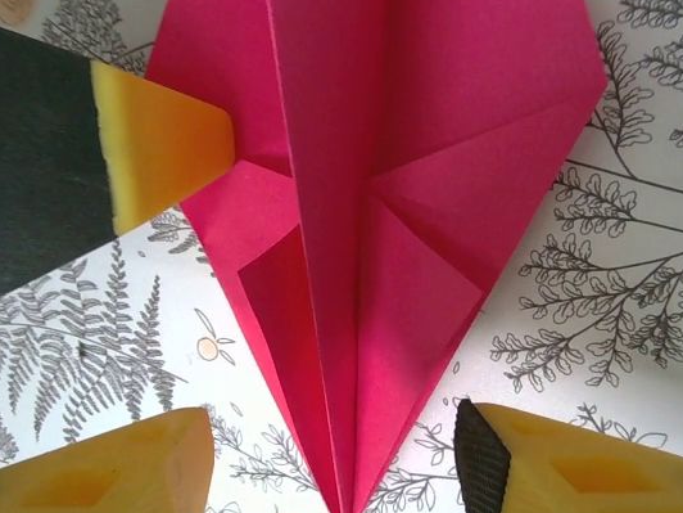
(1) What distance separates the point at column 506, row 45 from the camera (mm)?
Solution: 104 mm
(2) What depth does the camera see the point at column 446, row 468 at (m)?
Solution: 0.133 m
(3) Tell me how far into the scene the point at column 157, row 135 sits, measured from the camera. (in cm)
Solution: 10.5 cm
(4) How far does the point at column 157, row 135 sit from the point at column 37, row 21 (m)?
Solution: 0.124 m
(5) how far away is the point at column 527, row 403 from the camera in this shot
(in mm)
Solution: 122 mm
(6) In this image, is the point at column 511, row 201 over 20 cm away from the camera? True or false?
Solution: false
